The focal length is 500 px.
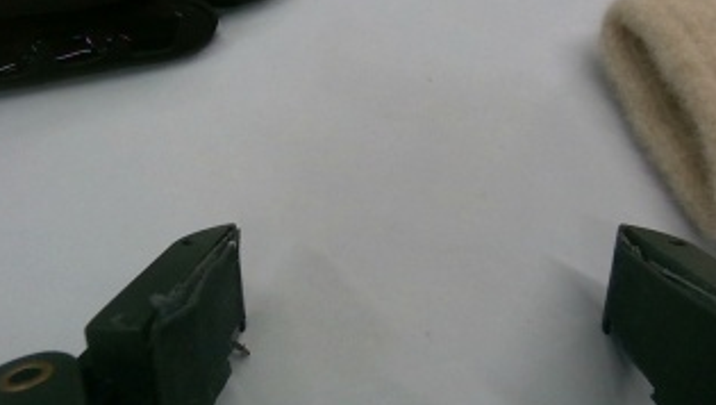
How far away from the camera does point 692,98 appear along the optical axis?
0.360 feet

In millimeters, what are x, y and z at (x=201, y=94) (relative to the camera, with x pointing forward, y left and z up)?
(144, 44, 30)

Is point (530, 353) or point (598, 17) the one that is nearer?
point (530, 353)

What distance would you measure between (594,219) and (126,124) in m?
0.126

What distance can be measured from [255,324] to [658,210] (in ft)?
0.329

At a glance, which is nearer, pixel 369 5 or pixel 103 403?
pixel 103 403

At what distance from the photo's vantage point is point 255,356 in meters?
0.106

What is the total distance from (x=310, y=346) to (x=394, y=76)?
8.0 cm

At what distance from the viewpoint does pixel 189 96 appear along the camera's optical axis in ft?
0.473

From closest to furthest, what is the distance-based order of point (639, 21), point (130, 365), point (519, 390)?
point (130, 365) < point (519, 390) < point (639, 21)

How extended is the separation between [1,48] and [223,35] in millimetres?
59

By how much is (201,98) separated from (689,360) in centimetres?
13.0

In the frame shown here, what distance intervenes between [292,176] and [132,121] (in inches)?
1.95

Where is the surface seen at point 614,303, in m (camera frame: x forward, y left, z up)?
(0.088, -0.048, -0.019)

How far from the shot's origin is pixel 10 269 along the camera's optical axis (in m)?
0.120

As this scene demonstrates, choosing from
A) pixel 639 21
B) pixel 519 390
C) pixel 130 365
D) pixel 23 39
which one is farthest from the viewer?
pixel 23 39

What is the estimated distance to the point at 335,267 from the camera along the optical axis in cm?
11.5

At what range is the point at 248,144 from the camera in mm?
134

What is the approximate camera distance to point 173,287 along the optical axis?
0.070 m

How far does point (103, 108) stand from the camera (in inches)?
5.67

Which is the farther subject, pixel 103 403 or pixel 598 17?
pixel 598 17

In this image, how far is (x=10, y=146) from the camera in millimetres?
138

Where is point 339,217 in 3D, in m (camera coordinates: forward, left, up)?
(0.122, 0.004, -0.004)
